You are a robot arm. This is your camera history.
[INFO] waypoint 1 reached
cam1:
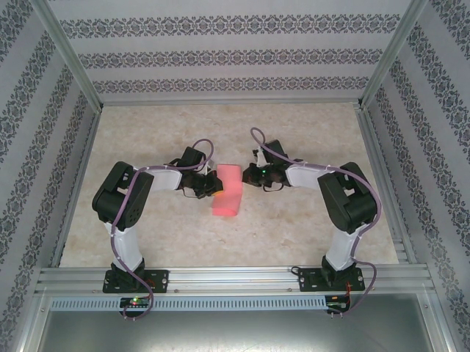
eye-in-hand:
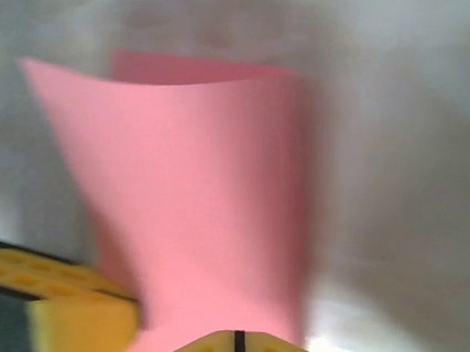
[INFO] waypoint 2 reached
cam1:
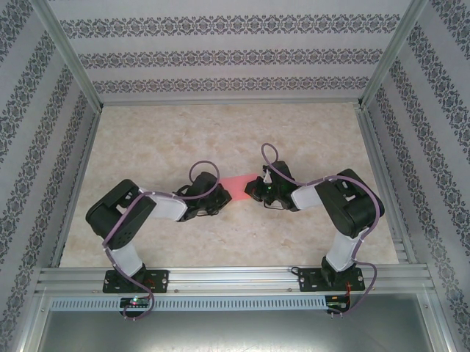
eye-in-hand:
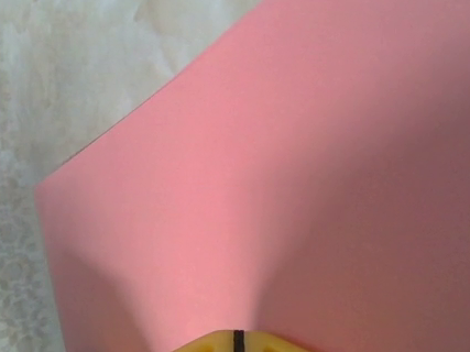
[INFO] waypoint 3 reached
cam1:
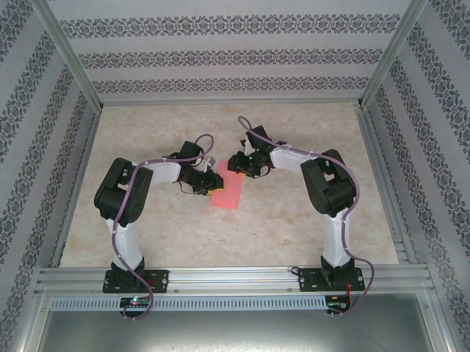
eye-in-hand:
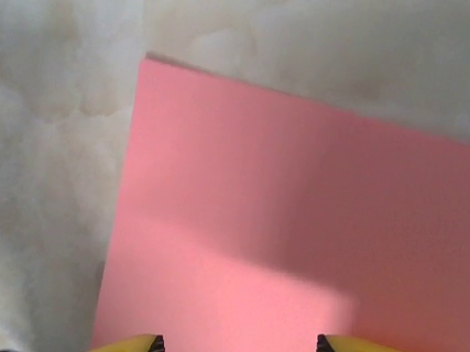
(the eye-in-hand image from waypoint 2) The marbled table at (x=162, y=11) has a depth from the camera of 11.0 cm.
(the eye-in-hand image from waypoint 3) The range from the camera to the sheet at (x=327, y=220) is 9.5 cm.
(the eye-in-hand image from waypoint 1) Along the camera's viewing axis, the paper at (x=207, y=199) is 13.4 cm out.
